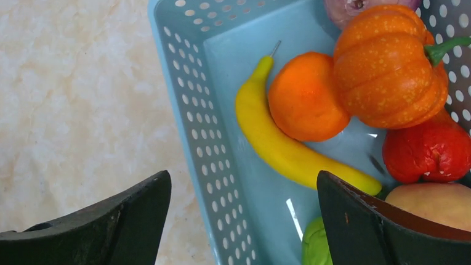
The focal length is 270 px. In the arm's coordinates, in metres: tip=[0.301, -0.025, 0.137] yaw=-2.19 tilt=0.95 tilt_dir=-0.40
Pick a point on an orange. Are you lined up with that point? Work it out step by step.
Orange: pixel (311, 118)
Going straight down, the gripper lands at: (274, 167)
Error right in the picture ≈ 0.033 m
Error up in the picture ≈ 0.040 m
Picture right, in the arm's axes = (cos(yaw), sin(yaw)) = (cos(-2.19), sin(-2.19)) = (-0.580, -0.814)
Picture up, in the arm's axes = (-sin(yaw), cos(yaw)) = (0.814, -0.580)
Move = error right × picture right + error up × picture up = 0.033 × (-0.580, -0.814) + 0.040 × (0.814, -0.580) = (0.013, -0.050) m
Target = tip + move = (0.301, -0.025) + (0.013, -0.050) = (0.314, -0.075) m
Length of the move = √(0.013² + (-0.050)²) = 0.052 m
Lined up (within 0.02 m)? 0.052 ≥ 0.02, so no
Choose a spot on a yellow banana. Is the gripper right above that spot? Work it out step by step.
Yellow banana: pixel (297, 162)
Going straight down, the gripper lands at: (274, 167)
Error right in the picture ≈ 0.020 m
Error up in the picture ≈ 0.006 m
Picture right, in the arm's axes = (cos(yaw), sin(yaw)) = (cos(-2.19), sin(-2.19)) = (-0.580, -0.814)
Picture up, in the arm's axes = (-sin(yaw), cos(yaw)) = (0.814, -0.580)
Move = error right × picture right + error up × picture up = 0.020 × (-0.580, -0.814) + 0.006 × (0.814, -0.580) = (-0.007, -0.020) m
Target = tip + move = (0.301, -0.025) + (-0.007, -0.020) = (0.294, -0.045) m
Length of the move = √((-0.007)² + (-0.020)²) = 0.021 m
Lined up (within 0.02 m)? 0.021 ≥ 0.02, so no
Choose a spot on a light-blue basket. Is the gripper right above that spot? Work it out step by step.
Light-blue basket: pixel (218, 27)
Going straight down, the gripper lands at: (274, 167)
Error right in the picture ≈ -0.058 m
Error up in the picture ≈ 0.139 m
Picture right, in the arm's axes = (cos(yaw), sin(yaw)) = (cos(-2.19), sin(-2.19)) = (-0.580, -0.814)
Picture up, in the arm's axes = (-sin(yaw), cos(yaw)) = (0.814, -0.580)
Move = error right × picture right + error up × picture up = -0.058 × (-0.580, -0.814) + 0.139 × (0.814, -0.580) = (0.147, -0.033) m
Target = tip + move = (0.301, -0.025) + (0.147, -0.033) = (0.448, -0.058) m
Length of the move = √(0.147² + (-0.033)²) = 0.151 m
Lined up (within 0.02 m)? 0.151 ≥ 0.02, so no
